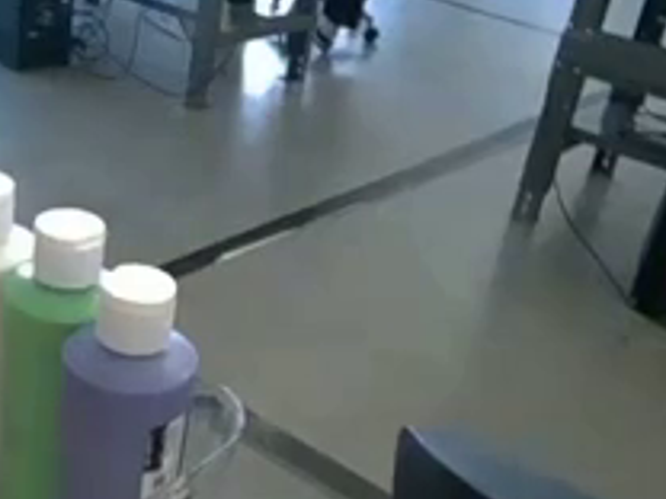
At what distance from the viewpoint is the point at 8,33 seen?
11.361 ft

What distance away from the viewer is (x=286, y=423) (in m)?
2.049

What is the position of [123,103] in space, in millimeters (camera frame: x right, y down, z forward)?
(-699, -483, 3418)

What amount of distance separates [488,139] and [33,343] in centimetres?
343.7

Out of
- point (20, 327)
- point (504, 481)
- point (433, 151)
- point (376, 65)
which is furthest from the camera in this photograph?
point (376, 65)

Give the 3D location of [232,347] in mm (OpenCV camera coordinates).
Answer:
(-223, 210, 2245)

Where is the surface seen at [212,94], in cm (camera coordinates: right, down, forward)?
(-42.9, -53.9, 365.8)

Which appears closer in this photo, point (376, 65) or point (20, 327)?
point (20, 327)

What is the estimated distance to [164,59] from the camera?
11.922ft

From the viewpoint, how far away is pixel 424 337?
2.453 metres

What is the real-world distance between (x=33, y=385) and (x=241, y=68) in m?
3.649

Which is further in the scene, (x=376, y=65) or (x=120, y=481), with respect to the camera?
(x=376, y=65)

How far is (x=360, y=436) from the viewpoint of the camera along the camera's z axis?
2.061 m

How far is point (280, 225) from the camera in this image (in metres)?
2.829

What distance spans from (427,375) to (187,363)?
1977mm

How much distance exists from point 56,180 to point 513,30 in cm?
277.6

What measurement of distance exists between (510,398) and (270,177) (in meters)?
1.101

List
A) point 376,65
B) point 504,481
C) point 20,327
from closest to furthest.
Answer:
point 504,481 < point 20,327 < point 376,65

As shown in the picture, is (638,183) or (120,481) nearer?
(120,481)

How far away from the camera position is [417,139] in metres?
3.622

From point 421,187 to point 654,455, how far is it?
1.250 meters

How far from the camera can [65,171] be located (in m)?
2.884

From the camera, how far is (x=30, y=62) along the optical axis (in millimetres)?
3533
